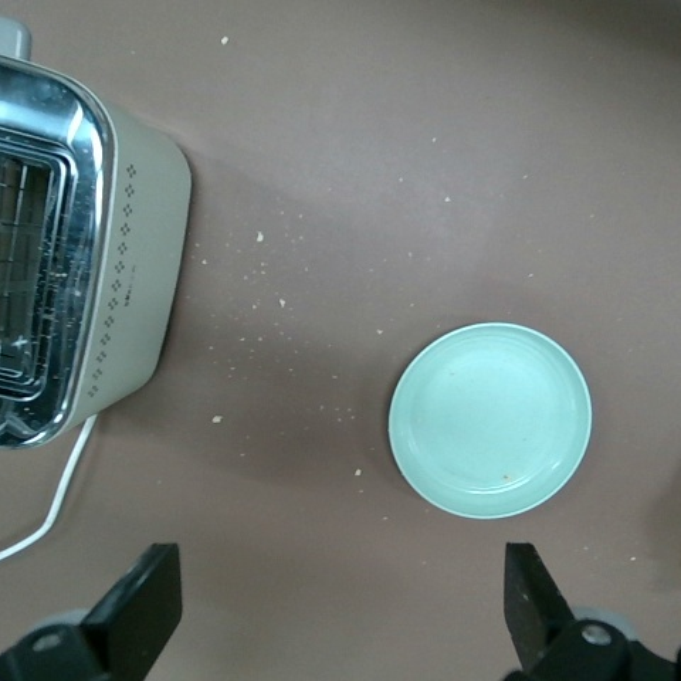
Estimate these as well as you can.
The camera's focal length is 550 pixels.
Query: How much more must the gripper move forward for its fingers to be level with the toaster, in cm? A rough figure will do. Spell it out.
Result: Eighteen centimetres.
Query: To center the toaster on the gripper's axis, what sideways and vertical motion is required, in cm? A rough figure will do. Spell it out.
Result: Nineteen centimetres left, then fourteen centimetres up.
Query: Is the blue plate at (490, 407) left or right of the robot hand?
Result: Right.
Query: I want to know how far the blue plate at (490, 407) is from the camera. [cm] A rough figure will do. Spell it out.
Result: Fifty-five centimetres.
